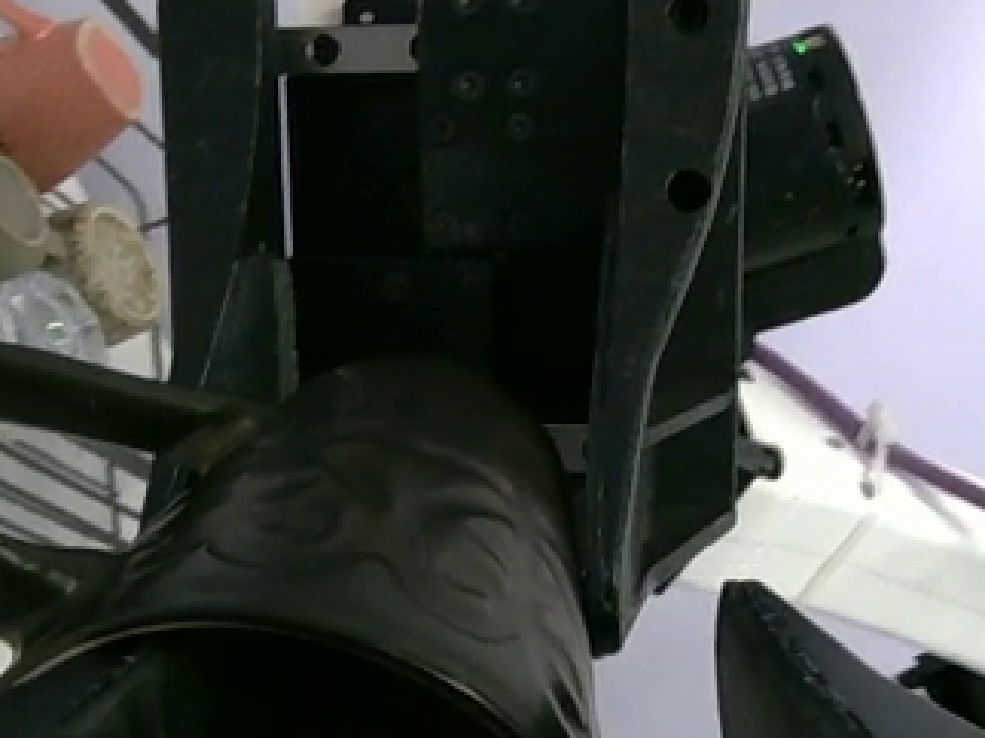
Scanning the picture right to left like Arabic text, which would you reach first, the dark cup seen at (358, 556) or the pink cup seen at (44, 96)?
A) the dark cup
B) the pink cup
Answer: A) the dark cup
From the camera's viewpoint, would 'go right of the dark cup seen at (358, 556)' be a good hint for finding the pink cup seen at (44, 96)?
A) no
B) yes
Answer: A) no
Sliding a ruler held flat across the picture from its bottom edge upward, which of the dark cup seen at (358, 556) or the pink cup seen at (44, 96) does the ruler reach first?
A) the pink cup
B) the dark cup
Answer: B) the dark cup
